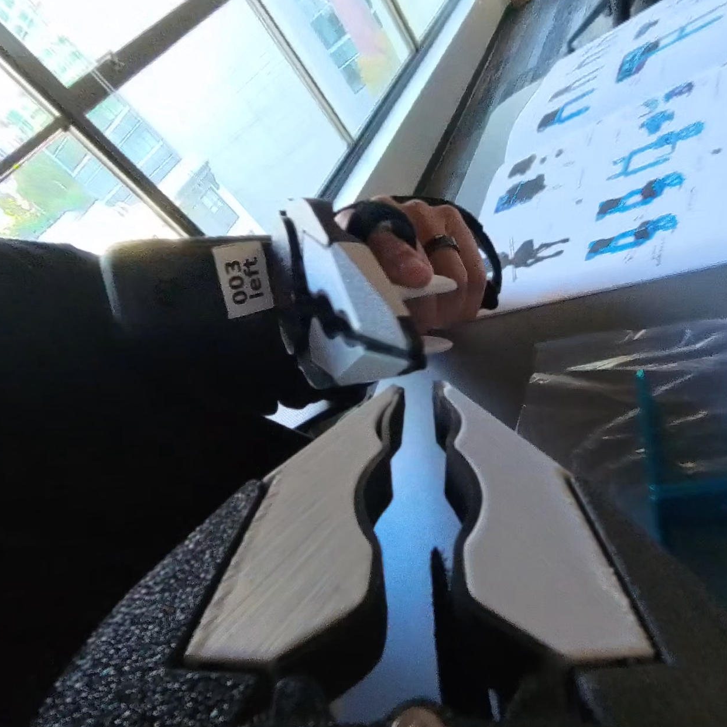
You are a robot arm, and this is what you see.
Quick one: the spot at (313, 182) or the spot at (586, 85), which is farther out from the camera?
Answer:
spot at (313, 182)
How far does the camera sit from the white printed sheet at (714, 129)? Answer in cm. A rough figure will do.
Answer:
30
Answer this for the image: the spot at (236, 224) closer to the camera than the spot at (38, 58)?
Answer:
no
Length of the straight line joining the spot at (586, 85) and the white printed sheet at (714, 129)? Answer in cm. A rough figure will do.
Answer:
17
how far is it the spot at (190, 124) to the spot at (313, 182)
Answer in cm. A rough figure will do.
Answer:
63
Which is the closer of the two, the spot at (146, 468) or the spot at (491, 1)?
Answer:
spot at (146, 468)
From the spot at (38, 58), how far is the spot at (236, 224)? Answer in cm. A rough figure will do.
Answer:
77
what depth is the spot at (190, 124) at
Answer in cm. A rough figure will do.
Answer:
223
